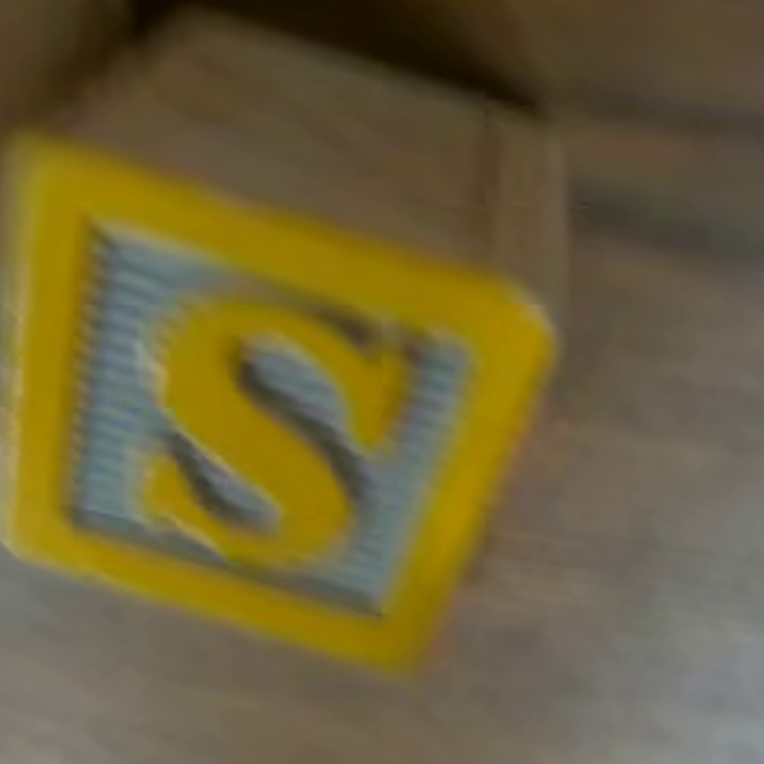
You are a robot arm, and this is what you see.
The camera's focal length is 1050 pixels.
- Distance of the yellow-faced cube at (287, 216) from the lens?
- approximately 5.6 cm
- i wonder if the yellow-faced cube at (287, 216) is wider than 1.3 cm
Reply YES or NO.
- YES
